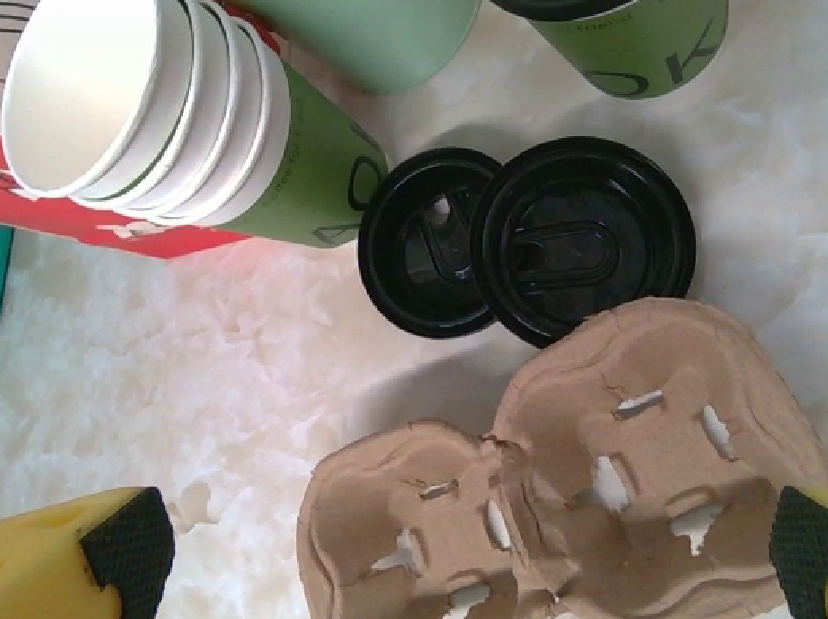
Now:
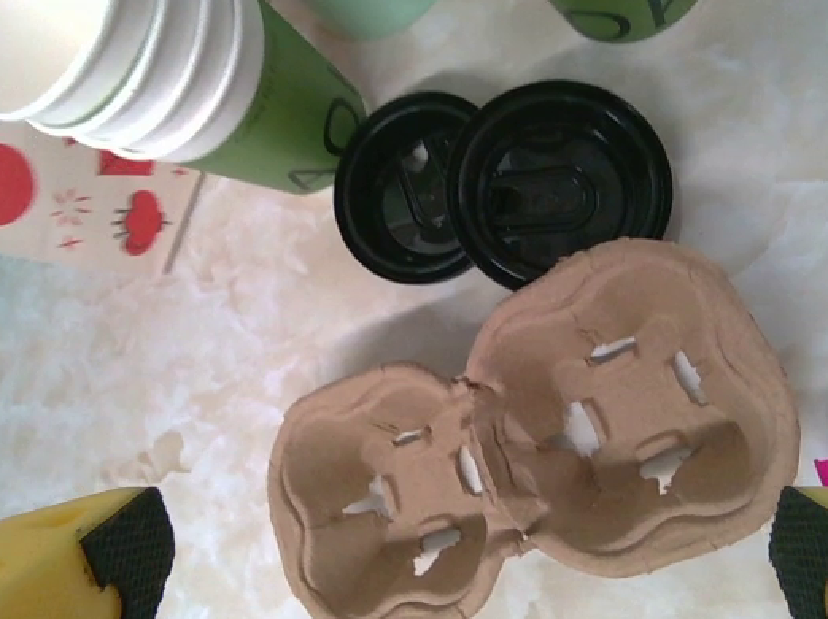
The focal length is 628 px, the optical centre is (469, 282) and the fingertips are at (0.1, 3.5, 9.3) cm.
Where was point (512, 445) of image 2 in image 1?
[541, 504]
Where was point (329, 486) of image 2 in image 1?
[358, 542]
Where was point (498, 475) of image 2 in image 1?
[528, 535]
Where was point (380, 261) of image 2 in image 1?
[404, 314]
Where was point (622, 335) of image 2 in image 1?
[648, 390]
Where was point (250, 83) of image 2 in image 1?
[277, 149]
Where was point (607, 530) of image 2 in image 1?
[640, 593]
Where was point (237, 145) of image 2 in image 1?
[265, 208]
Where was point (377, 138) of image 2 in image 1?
[400, 193]
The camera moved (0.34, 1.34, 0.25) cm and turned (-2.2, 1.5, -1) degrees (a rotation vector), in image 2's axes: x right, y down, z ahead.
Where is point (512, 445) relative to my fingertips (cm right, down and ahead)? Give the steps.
Same point in image 1: (541, 504)
Lens distortion: small
Corrected for the turn = (541, 504) rotated by (2.2, -1.5, 1) degrees = (520, 478)
Disparity in y = 478 − 445 = 33 px
Pixels from centre = 478 − 282 = 196 px
Depth = (focal length × move down − pixels from centre × move ahead) / disparity = (628 × 1.34 − 196 × 0.25) / 33 = (841.52 − 49) / 33 = 792.52 / 33 = 24.0 cm
Right of the camera = (x − centre x) × depth / focal length = (512 − 469) × 24.0 / 628 = 1.6 cm
Down from the camera = (y − centre y) × depth / focal length = (445 − 282) × 24.0 / 628 = 6.2 cm
From the fingertips = (right, down, depth) − fingertips = (1.6, 6.2, 24.0) − (0.1, 3.5, 9.3) = (1.5, 2.7, 14.7) cm
Would the fingertips close on that exact spot? no
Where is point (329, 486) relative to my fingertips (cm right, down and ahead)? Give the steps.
Same point in image 1: (358, 542)
Lens distortion: small
Corrected for the turn = (358, 542) rotated by (2.2, -1.5, 1) degrees = (338, 513)
Disparity in y = 513 − 486 = 27 px
Pixels from centre = 513 − 282 = 231 px
Depth = (focal length × move down − pixels from centre × move ahead) / disparity = (628 × 1.34 − 231 × 0.25) / 27 = (841.52 − 57.75) / 27 = 783.77 / 27 = 29.0 cm
Right of the camera = (x − centre x) × depth / focal length = (329 − 469) × 29.0 / 628 = -6.5 cm
Down from the camera = (y − centre y) × depth / focal length = (486 − 282) × 29.0 / 628 = 9.4 cm
From the fingertips = (right, down, depth) − fingertips = (-6.5, 9.4, 29.0) − (0.1, 3.5, 9.3) = (-6.6, 5.9, 19.7) cm
Would the fingertips close on that exact spot? no
